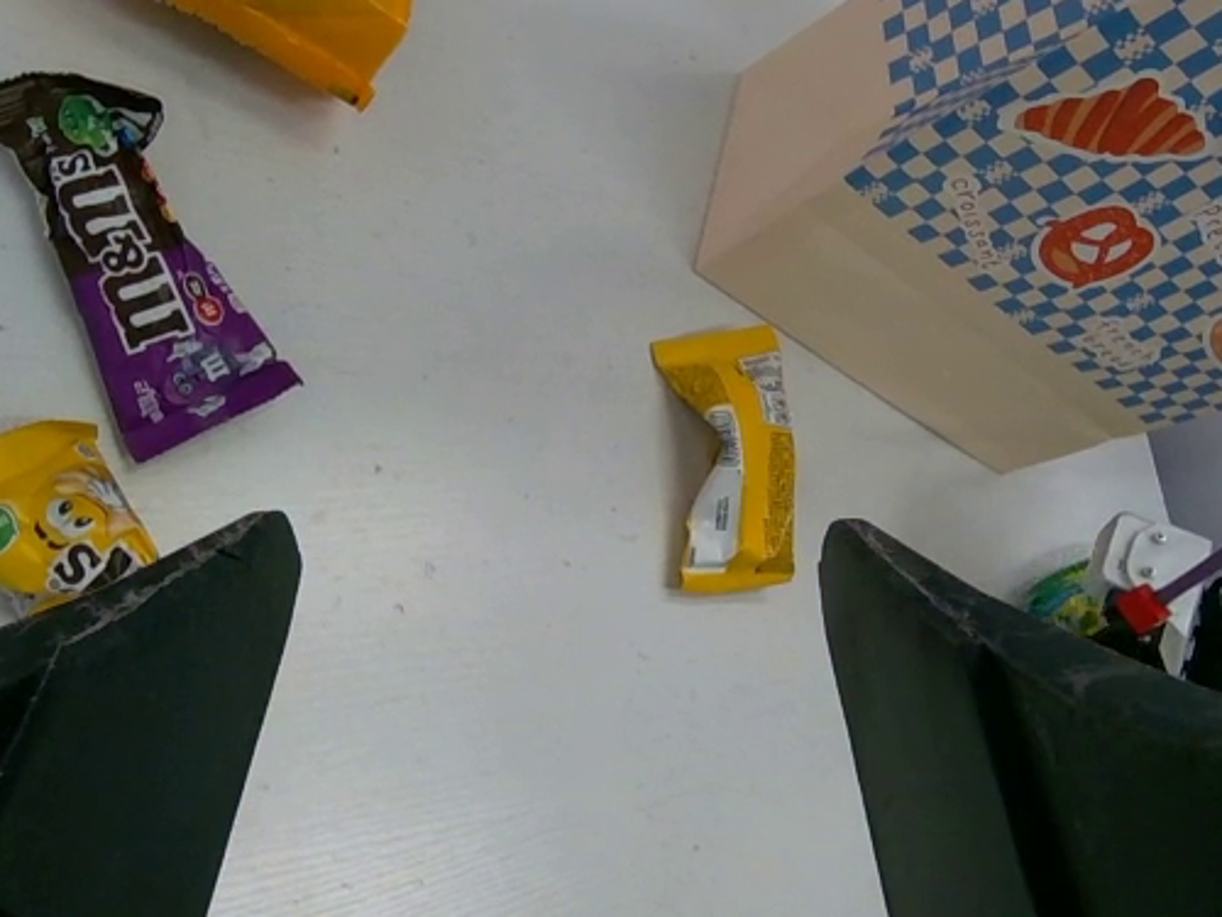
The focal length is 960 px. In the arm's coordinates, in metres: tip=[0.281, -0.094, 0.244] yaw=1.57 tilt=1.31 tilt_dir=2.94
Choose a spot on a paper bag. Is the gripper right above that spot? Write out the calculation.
Paper bag: pixel (1059, 187)
Where the gripper would land: (182, 670)
Offset right in the picture ≈ 0.280 m
Offset up in the picture ≈ 0.202 m
Picture right, in the arm's axes = (cos(yaw), sin(yaw)) = (cos(1.57), sin(1.57)) = (0.001, 1.000)
Picture up, in the arm's axes = (-sin(yaw), cos(yaw)) = (-1.000, 0.001)
Move = offset right × picture right + offset up × picture up = 0.280 × (0.001, 1.000) + 0.202 × (-1.000, 0.001) = (-0.202, 0.280) m
Target = tip + move = (0.281, -0.094) + (-0.202, 0.280) = (0.079, 0.186) m
Distance to move = √((-0.202)² + 0.280²) = 0.345 m
Lined up (within 0.02 m)? 0.345 ≥ 0.02, so no
